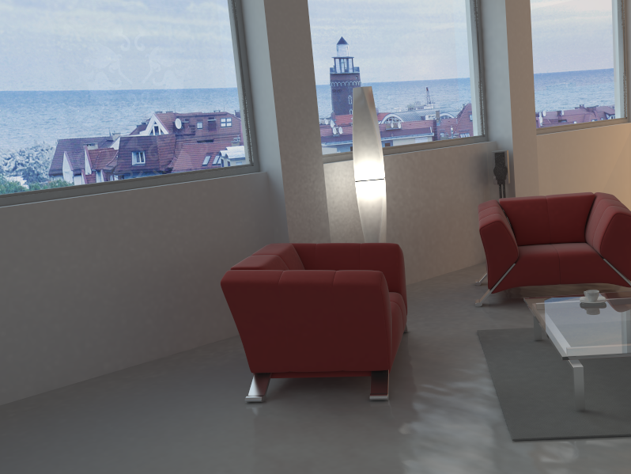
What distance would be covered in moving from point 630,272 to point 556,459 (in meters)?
2.64

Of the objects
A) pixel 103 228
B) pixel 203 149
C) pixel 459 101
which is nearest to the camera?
pixel 103 228

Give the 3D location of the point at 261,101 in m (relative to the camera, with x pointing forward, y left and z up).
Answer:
(5.34, 0.41, 1.03)

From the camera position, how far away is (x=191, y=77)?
5.15 meters

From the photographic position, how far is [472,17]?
6946 millimetres

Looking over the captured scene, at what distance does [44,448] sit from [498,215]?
3.59 meters

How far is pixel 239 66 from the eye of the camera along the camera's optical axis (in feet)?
17.6

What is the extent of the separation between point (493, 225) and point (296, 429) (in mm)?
2526

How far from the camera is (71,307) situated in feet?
15.1

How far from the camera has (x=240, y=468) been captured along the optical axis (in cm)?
319

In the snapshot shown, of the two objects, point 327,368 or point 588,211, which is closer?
point 327,368

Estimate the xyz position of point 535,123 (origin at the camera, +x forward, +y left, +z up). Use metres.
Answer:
(7.14, -2.26, 1.16)

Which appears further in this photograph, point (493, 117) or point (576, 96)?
point (576, 96)

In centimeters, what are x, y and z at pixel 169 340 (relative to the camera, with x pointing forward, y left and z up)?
(502, 104, -74)

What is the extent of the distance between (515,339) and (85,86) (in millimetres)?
3288

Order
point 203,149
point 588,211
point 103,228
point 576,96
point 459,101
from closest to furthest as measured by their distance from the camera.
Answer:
point 103,228 → point 203,149 → point 588,211 → point 459,101 → point 576,96

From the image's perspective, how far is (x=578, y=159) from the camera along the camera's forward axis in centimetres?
800

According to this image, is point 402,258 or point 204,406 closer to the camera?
point 204,406

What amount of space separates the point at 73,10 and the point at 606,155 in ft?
20.7

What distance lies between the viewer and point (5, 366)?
4368mm

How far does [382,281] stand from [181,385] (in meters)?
1.48

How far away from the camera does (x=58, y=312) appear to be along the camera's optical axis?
4.54 m

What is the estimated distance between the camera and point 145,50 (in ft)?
16.2
